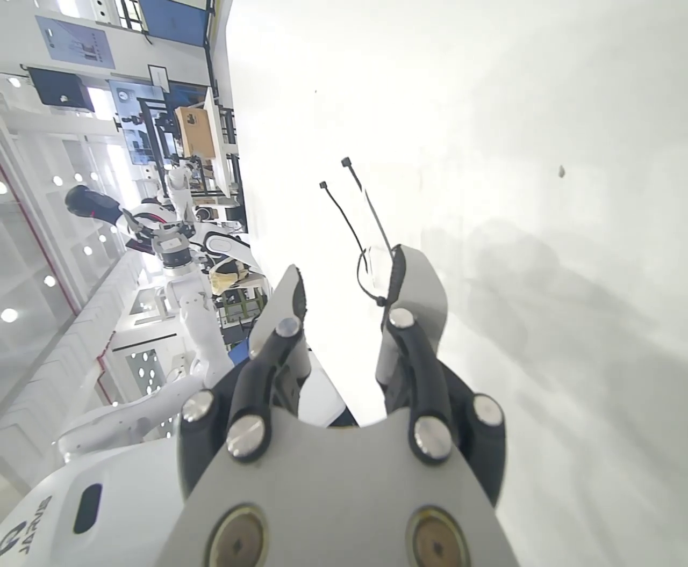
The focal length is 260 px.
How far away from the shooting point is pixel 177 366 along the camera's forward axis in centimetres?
496.7

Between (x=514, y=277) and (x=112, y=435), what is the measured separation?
34.09 inches

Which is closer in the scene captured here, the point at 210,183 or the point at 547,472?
the point at 547,472

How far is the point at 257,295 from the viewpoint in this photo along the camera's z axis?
4870 millimetres

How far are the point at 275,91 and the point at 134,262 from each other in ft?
21.927

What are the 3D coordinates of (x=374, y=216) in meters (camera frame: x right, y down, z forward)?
(0.021, -0.044, 0.198)

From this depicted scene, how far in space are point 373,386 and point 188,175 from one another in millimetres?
1671

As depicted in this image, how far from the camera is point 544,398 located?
108 mm

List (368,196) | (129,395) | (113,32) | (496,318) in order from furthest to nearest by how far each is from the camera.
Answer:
1. (129,395)
2. (113,32)
3. (368,196)
4. (496,318)

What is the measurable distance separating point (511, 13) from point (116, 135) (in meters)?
6.702

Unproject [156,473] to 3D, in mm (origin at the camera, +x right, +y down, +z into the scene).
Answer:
(-347, 365, 422)

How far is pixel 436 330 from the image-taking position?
8.2 cm

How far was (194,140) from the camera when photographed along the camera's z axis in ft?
5.271

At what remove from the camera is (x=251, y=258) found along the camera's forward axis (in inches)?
80.83

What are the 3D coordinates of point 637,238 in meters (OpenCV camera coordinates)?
(0.092, -0.010, 0.078)

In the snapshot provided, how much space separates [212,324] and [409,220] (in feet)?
2.248

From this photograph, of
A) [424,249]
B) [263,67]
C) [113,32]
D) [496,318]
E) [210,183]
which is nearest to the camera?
[496,318]

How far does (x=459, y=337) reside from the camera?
0.468 feet

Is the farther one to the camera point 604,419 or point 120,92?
point 120,92

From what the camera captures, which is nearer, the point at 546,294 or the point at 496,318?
the point at 546,294

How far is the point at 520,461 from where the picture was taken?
4.77 inches

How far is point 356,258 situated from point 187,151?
1.992 meters

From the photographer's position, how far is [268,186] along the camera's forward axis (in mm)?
473
